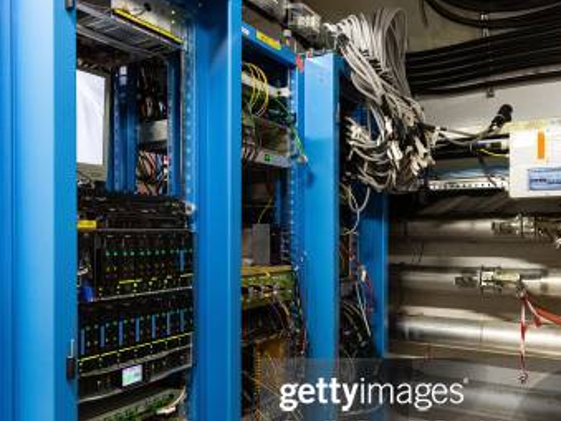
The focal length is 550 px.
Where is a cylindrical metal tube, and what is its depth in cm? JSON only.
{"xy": [474, 282], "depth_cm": 270.6}
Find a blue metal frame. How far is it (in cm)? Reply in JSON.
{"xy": [52, 304], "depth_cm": 132.5}
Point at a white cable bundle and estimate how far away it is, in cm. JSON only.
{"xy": [384, 101], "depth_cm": 237.2}
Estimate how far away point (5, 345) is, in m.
1.37
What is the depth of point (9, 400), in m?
1.38
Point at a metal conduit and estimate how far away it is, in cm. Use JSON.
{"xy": [500, 337], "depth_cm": 269.0}
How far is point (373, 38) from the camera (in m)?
2.49
